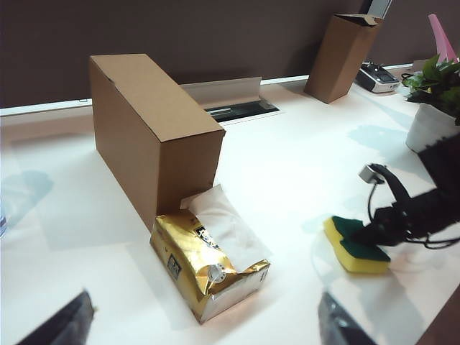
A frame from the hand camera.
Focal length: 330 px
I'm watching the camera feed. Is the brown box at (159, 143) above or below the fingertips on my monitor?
above

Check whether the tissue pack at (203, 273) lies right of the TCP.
no

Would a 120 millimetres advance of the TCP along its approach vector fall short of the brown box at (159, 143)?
yes

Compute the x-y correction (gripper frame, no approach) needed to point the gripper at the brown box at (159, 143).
left: 0.081 metres; down: 0.070 metres

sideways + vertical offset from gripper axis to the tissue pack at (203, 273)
left: 0.030 metres; down: 0.206 metres

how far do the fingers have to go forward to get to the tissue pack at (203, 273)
0.210 metres

